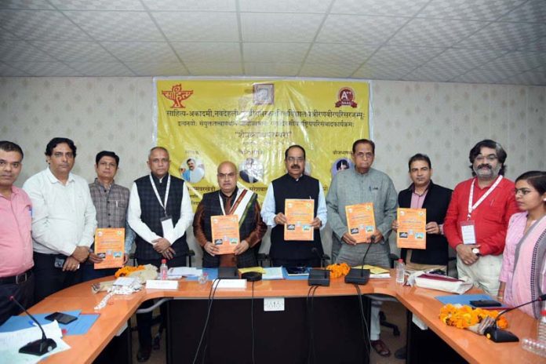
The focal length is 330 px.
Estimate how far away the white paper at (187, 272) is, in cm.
268.8
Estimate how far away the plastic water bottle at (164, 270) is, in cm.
248.6
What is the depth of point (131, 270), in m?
2.564
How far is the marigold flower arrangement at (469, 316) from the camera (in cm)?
173.9
